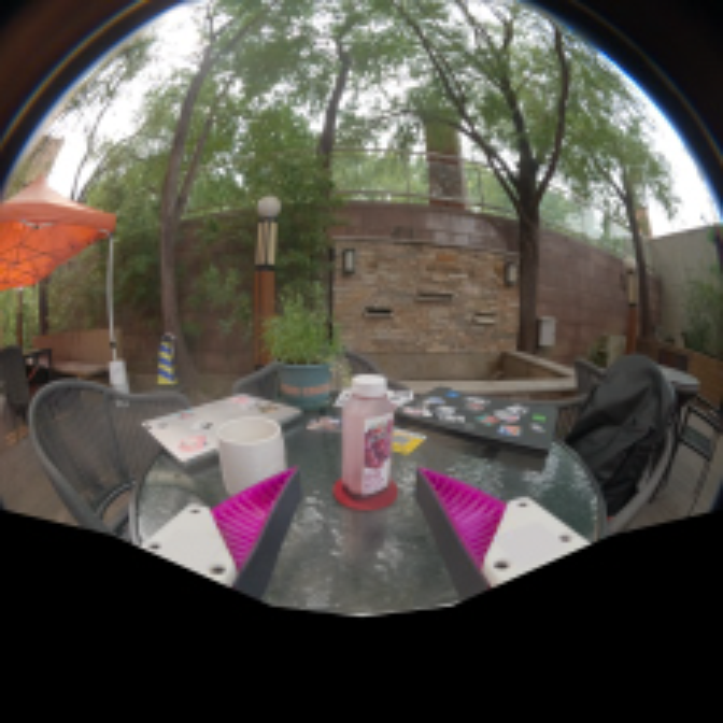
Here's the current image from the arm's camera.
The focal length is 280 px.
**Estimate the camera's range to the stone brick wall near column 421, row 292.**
3.32 m

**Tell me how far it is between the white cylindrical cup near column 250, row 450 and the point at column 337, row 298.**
3.18 m

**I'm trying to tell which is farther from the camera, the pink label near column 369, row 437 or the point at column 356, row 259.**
The point at column 356, row 259

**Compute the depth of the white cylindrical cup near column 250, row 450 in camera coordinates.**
0.30 m

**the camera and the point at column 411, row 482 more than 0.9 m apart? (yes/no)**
No

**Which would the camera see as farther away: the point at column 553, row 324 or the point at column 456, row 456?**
The point at column 553, row 324

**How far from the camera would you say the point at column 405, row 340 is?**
3.44 m

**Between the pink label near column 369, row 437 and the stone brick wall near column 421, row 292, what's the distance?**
3.21 m

